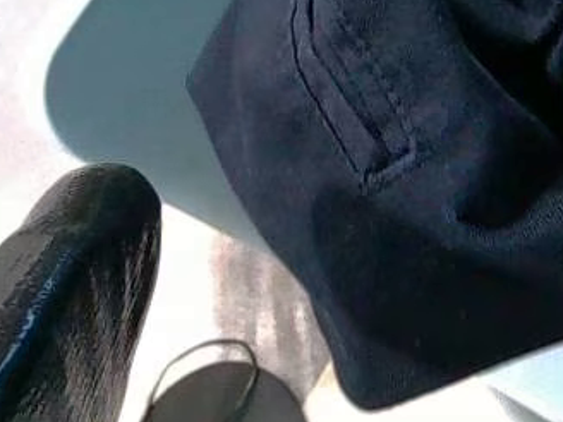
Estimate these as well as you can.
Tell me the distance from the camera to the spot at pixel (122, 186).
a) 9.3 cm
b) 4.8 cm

a) 9.3 cm

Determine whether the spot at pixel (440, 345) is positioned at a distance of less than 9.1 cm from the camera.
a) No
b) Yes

a) No

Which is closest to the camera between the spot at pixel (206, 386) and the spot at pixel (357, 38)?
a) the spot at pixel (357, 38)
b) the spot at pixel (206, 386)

a) the spot at pixel (357, 38)

